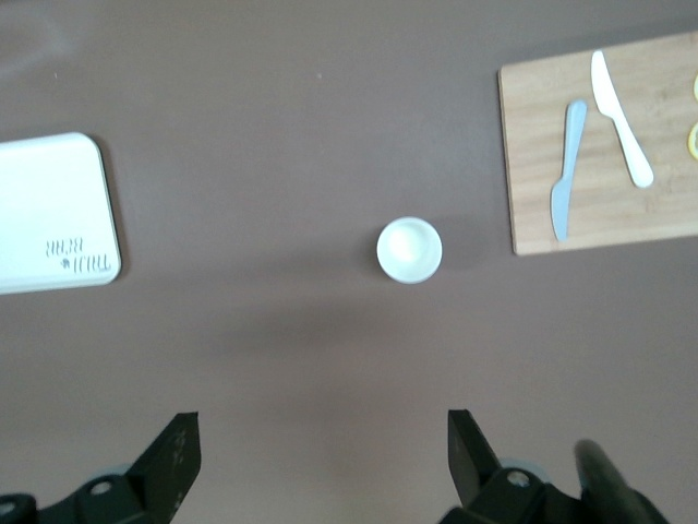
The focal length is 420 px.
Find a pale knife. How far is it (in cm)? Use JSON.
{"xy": [604, 93], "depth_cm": 51.6}
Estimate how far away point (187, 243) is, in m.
0.615
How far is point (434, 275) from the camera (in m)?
0.583
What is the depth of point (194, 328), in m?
0.634
